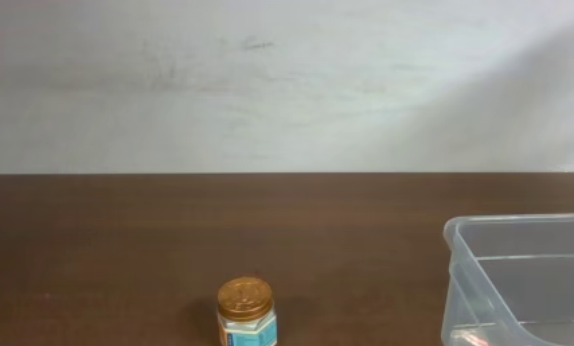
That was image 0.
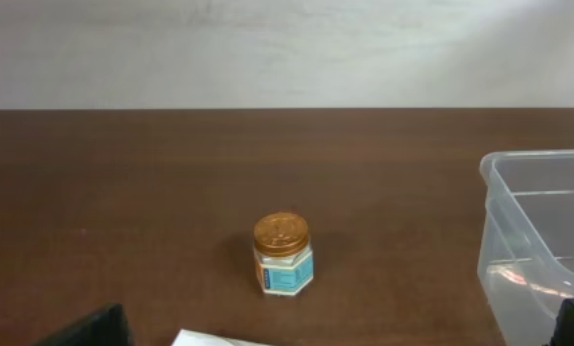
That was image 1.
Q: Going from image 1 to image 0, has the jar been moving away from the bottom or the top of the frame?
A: The top
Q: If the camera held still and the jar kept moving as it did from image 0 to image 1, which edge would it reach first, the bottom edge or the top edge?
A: The top edge
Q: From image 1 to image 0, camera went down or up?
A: Up
